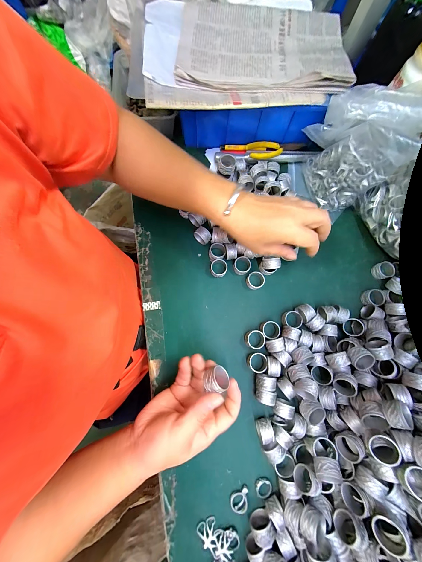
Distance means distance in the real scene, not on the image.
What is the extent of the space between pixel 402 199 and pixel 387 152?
0.228 ft

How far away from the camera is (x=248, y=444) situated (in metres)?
0.27

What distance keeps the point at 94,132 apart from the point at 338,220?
39.7 cm

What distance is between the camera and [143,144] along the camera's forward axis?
0.23 meters

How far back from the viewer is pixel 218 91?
0.30 metres

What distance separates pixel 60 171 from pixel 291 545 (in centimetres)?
49.2

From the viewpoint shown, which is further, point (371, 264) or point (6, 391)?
point (371, 264)

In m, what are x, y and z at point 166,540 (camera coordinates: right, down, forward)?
(-0.056, 0.326, 0.243)

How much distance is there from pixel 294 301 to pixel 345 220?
0.19 meters

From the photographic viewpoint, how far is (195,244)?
33.7cm

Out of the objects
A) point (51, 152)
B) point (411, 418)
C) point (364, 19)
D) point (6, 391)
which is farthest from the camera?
point (364, 19)

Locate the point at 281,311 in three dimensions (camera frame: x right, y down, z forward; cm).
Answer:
(11.6, 4.9, 31.7)

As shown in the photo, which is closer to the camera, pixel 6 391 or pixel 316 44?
pixel 6 391

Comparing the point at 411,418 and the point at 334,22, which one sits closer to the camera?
the point at 411,418

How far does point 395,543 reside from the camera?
19.7cm

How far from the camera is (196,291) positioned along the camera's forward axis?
1.056ft

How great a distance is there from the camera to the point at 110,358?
214 mm

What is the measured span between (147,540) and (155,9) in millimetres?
929

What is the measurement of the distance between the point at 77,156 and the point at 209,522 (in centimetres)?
45.6

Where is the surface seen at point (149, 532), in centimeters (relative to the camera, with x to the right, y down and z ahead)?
(-11.0, 45.1, 34.7)

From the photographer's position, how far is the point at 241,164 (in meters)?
0.35

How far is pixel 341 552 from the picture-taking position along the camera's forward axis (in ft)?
0.70

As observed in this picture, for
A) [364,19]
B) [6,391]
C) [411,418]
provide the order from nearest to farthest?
[6,391], [411,418], [364,19]
